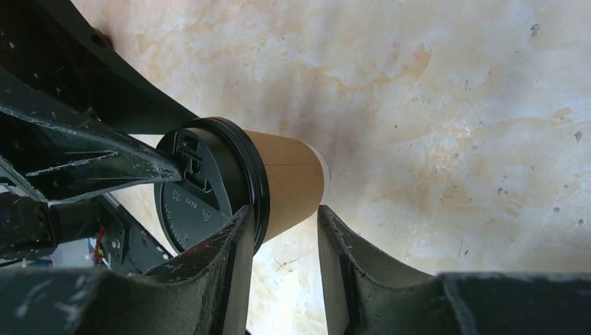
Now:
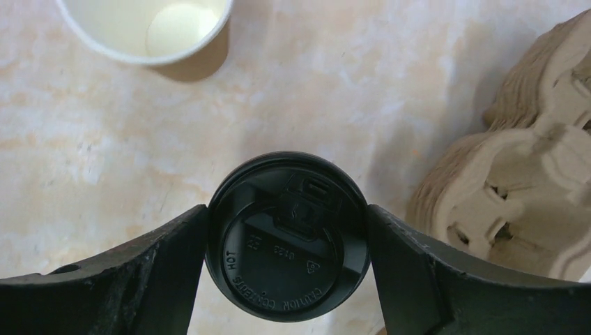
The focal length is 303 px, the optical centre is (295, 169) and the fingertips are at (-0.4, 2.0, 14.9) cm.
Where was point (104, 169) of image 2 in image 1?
[266, 66]
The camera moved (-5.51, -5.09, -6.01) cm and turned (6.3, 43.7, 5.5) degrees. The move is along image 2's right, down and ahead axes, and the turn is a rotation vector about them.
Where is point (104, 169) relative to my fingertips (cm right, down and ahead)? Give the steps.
Match in image 1: (266, 66)
Lens distortion: small
Corrected for the turn = (266, 66) rotated by (-6.3, -43.7, -5.5) degrees = (-63, 80)
Shift in x = -63 - 104 = -167 px
Pixels from centre = -63 - 295 = -358 px
Depth = (focal length · move right - pixels from centre · move ahead) / shift = (303 · (-5.51) - (-358) · (-6.01)) / (-167) = (-1669.53 - 2151.58) / (-167) = -3821.11 / (-167) = 22.9 cm
Right of the camera ≈ -14.6 cm
Down from the camera ≈ 0.0 cm
From the fingertips = (right, down, depth) - fingertips = (-14.6, 0.0, 22.9) - (-0.4, 2.0, 14.9) = (-14.2, -2.0, 8.0) cm
Is that point where the fingertips would close? no
